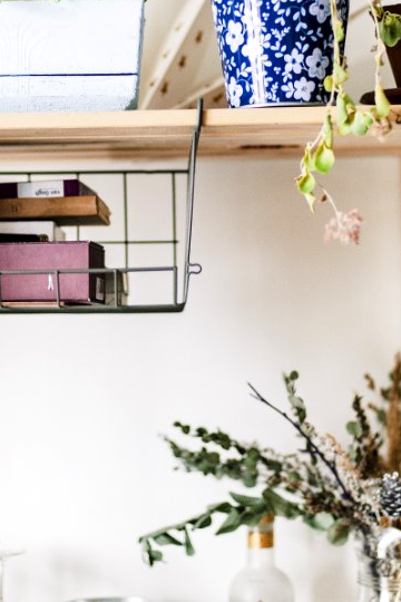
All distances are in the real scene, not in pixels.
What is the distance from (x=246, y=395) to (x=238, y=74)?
0.47 m

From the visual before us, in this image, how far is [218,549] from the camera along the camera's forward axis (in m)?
1.50

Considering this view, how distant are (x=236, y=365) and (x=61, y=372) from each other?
0.73ft

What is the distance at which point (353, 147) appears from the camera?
1.37m

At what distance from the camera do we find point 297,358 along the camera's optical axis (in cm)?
149

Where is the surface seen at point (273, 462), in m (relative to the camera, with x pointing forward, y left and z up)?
(1.37, -0.08, -0.19)

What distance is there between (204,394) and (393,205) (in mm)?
341

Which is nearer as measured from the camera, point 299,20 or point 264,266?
point 299,20

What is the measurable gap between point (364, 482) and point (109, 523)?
1.15 ft

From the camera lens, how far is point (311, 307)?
4.90 ft

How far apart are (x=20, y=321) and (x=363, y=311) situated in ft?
1.44

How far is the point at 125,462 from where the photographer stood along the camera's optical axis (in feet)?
4.90

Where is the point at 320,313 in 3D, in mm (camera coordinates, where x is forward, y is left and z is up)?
(1495, -153, -16)

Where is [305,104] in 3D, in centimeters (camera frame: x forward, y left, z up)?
(116, -11, 20)

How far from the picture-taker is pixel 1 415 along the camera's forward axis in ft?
4.90

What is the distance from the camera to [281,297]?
1.49 metres

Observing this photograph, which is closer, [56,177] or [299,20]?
[299,20]

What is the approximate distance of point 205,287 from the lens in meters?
1.49

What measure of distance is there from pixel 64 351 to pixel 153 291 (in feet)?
0.45

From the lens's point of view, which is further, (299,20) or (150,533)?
(150,533)

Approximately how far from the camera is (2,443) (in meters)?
1.49
